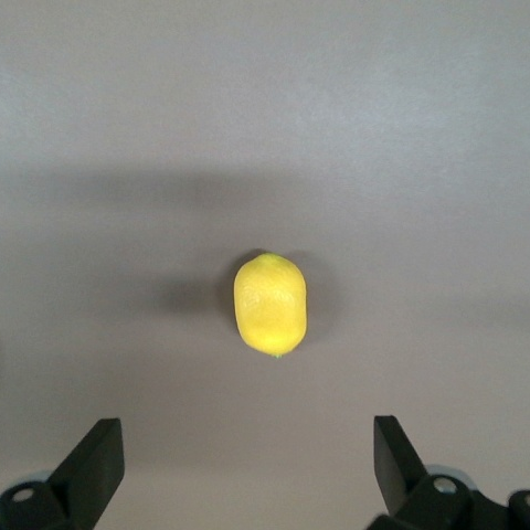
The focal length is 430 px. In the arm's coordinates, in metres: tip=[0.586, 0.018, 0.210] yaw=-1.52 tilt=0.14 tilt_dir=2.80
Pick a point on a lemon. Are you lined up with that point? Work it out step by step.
Lemon: at (268, 286)
Spot straight below the gripper: (272, 293)
Offset right in the picture ≈ -0.003 m
Offset up in the picture ≈ 0.004 m
Picture right, in the arm's axes = (cos(yaw), sin(yaw)) = (cos(-1.52), sin(-1.52)) = (0.051, -0.999)
Picture up, in the arm's axes = (-sin(yaw), cos(yaw)) = (0.999, 0.051)
Move = offset right * picture right + offset up * picture up = -0.003 * (0.051, -0.999) + 0.004 * (0.999, 0.051) = (0.004, 0.003) m
New position = tip + move = (0.586, 0.018) + (0.004, 0.003) = (0.590, 0.021) m
Length of the move = sqrt(0.004^2 + 0.003^2) = 0.005 m
Lined up (within 0.02 m)? 0.005 < 0.02, so yes
